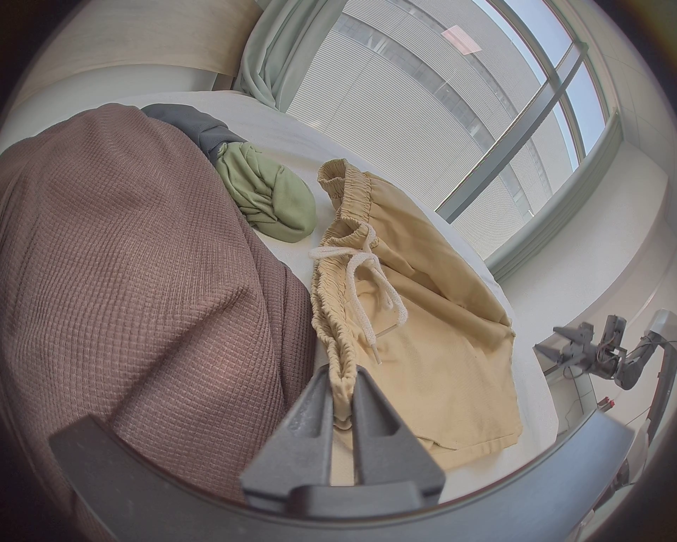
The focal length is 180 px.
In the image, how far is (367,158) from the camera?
3.429 feet

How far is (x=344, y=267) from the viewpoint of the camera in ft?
0.47

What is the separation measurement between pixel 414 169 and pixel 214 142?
129.4 cm

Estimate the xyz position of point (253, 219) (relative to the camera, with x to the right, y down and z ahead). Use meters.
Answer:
(-0.077, -0.047, 0.154)

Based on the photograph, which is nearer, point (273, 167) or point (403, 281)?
point (273, 167)

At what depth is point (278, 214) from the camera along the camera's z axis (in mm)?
159

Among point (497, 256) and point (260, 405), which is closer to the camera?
point (260, 405)

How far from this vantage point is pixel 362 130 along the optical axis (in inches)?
36.27

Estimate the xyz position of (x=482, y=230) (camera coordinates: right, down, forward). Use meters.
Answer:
(1.242, -0.350, 1.299)

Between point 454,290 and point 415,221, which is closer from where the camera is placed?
point 415,221

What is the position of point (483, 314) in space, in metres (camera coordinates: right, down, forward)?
(0.226, 0.068, 0.235)

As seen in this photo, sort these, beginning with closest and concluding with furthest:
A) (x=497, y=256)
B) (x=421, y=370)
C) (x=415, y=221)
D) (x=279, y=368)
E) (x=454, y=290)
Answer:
(x=279, y=368) < (x=421, y=370) < (x=415, y=221) < (x=454, y=290) < (x=497, y=256)

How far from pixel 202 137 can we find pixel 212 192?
2.93 inches

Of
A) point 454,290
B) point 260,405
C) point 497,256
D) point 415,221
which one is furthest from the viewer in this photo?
point 497,256

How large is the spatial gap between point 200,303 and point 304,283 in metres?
0.09

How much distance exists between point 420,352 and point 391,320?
51mm

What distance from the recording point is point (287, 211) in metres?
0.16

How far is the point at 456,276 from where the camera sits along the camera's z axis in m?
0.20

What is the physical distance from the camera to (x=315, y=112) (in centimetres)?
83.3

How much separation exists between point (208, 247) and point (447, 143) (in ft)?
4.75

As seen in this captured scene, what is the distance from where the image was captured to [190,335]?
0.196 feet

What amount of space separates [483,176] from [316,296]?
1524mm

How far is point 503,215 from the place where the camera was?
118.5 centimetres
